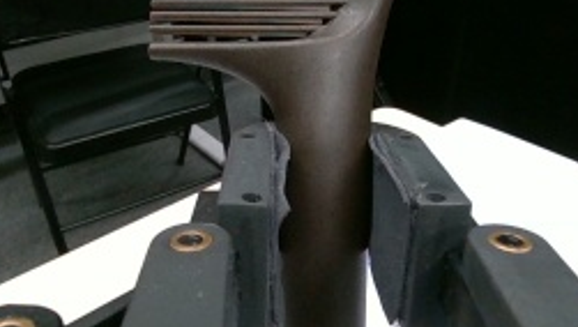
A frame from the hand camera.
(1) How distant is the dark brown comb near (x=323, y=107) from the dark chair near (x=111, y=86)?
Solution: 109.8 centimetres
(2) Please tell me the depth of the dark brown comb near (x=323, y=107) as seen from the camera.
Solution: 9.8 centimetres
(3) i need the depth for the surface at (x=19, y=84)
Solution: 111.4 centimetres
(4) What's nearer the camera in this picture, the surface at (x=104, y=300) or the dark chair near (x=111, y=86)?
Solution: The surface at (x=104, y=300)
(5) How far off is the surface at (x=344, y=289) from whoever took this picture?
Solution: 10.4 centimetres
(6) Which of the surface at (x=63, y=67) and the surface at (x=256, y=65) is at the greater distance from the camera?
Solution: The surface at (x=63, y=67)
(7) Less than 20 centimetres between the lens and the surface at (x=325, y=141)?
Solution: Yes
